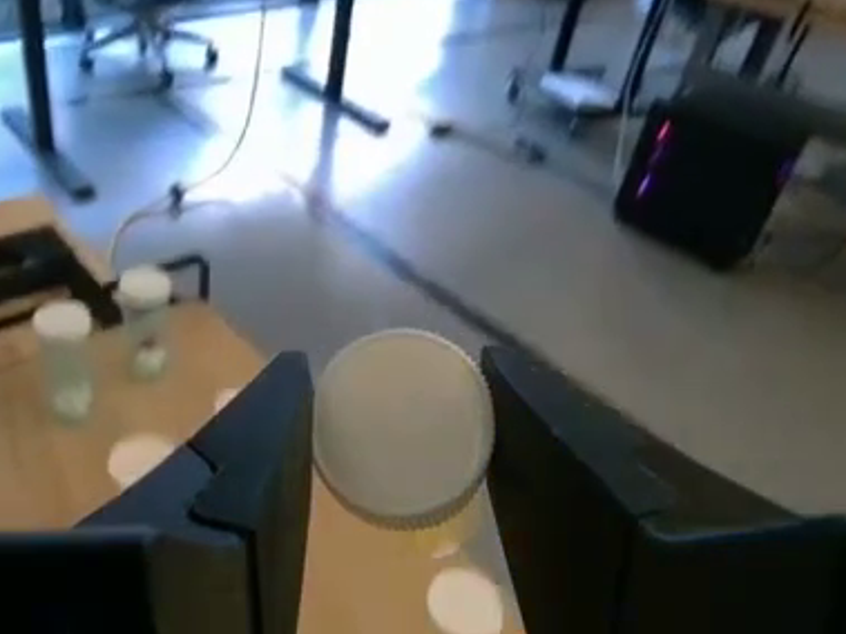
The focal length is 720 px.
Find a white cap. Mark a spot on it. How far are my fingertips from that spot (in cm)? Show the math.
Where the fingertips would meet: at (402, 378), depth ≈ 10.9 cm
White cap: at (61, 320), depth ≈ 34.9 cm
Ahead = object depth - fingertip depth = 34.9 - 10.9 = 24.0 cm
Right of the fingertips ≈ -14.2 cm
Down from the fingertips ≈ 1.3 cm
Straight-line distance = √(ahead² + right² + down²) = √(24.0² + (-14.2)² + 1.3²) = 27.9 cm
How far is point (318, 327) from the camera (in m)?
2.102
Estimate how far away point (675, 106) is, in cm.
259.5
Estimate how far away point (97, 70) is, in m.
3.548
